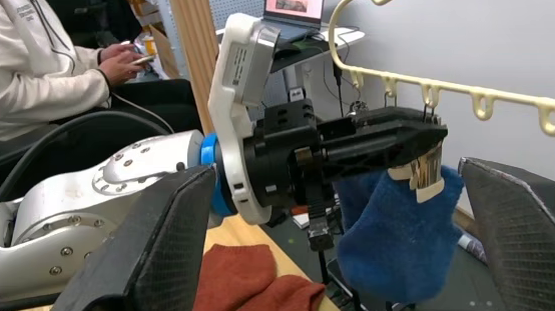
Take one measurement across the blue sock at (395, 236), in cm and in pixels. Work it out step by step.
Physical size ≈ 8.9 cm
Edge pixels: (341, 239), (460, 233)
Size in the image = √((460 − 341)² + (239 − 233)²) = 119 px
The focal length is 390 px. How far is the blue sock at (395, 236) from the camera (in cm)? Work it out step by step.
Depth = focal length × physical size / size in the image = 390 × 8.9 / 119 = 29.2 cm
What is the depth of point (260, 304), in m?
0.384
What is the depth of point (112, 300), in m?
0.058
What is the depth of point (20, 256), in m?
0.196
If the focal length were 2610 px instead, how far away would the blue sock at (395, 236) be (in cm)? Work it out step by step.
Depth = focal length × physical size / size in the image = 2610 × 8.9 / 119 = 195.2 cm
